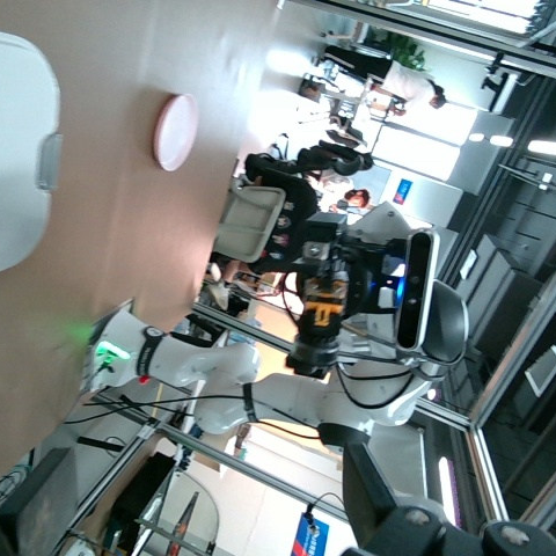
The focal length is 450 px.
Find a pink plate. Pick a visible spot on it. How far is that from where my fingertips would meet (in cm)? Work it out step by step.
Where the fingertips would meet: at (212, 452), depth ≈ 16.4 cm
Pink plate: at (176, 126), depth ≈ 106.0 cm
Ahead = object depth − fingertip depth = 106.0 − 16.4 = 89.6 cm
Right of the fingertips ≈ -14.2 cm
Down from the fingertips ≈ -43.2 cm
Straight-line distance = √(ahead² + right² + down²) = √(89.6² + (-14.2)² + (-43.2)²) = 100.5 cm
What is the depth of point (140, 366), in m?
1.11
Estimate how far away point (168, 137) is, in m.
1.04
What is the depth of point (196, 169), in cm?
130.6
